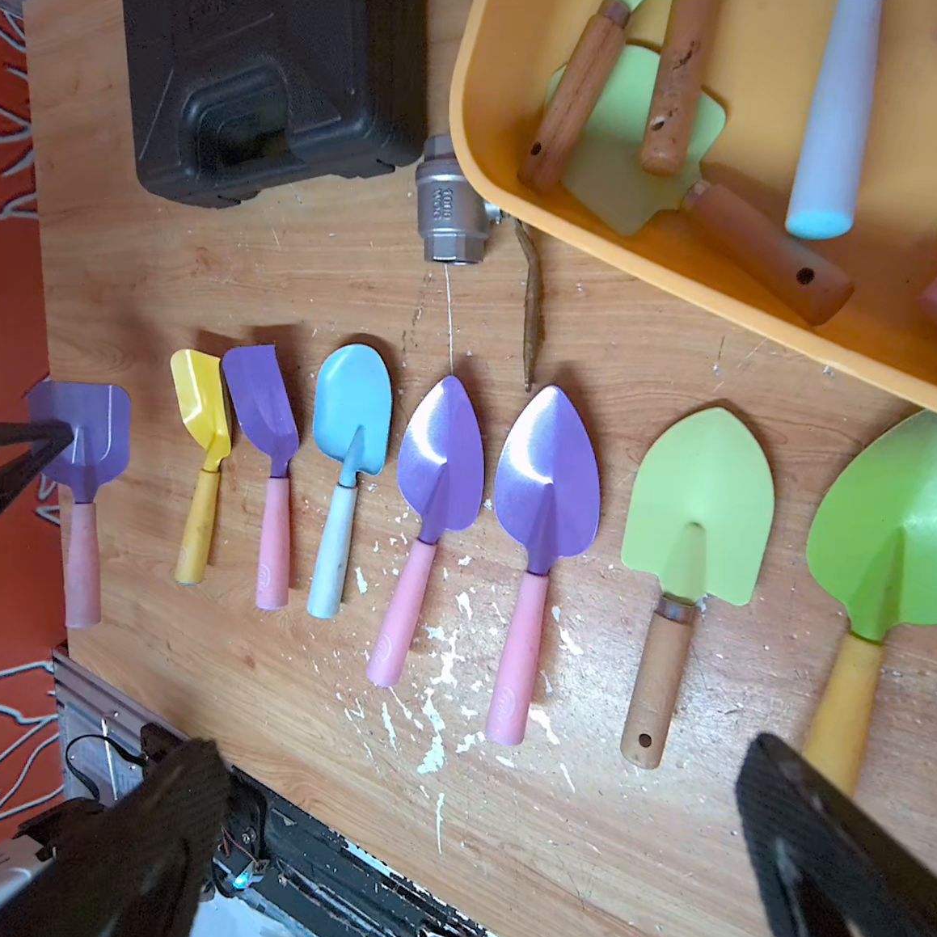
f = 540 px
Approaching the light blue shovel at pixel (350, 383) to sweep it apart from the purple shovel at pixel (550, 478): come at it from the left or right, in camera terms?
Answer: right
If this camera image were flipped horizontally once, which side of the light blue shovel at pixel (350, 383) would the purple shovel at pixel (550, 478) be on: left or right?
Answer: left
